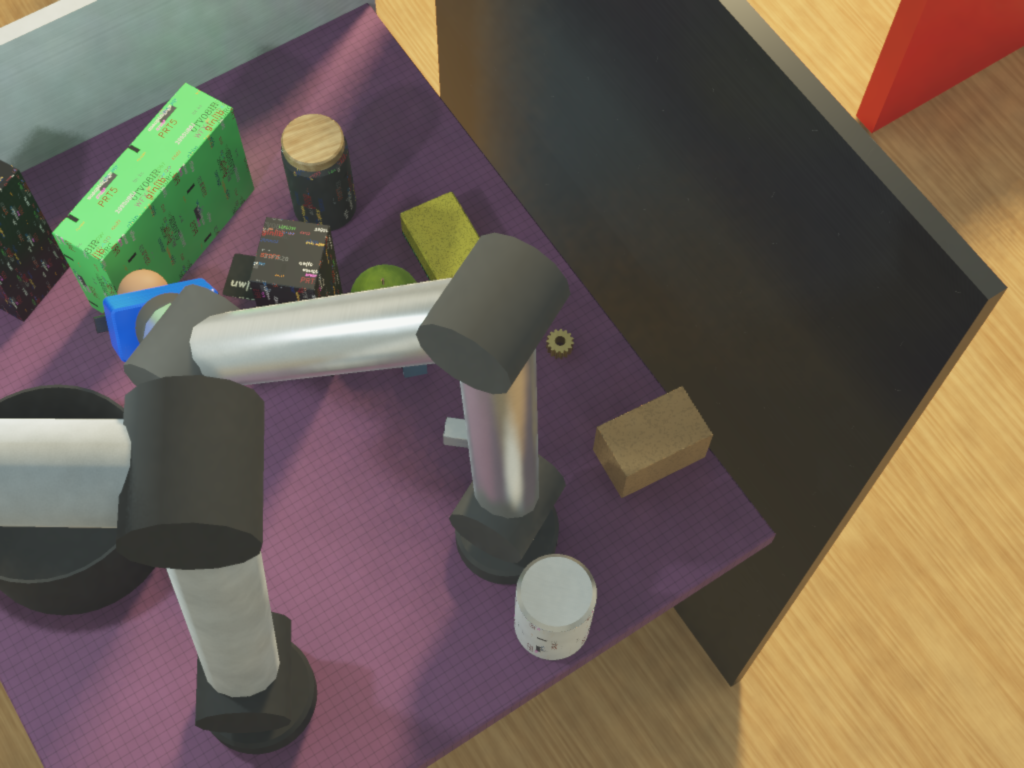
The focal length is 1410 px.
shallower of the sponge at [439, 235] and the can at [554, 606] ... the can
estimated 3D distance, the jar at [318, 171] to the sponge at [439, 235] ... 0.15 meters
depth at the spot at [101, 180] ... 1.42 meters
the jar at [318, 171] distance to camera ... 1.47 meters
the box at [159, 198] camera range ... 1.42 meters
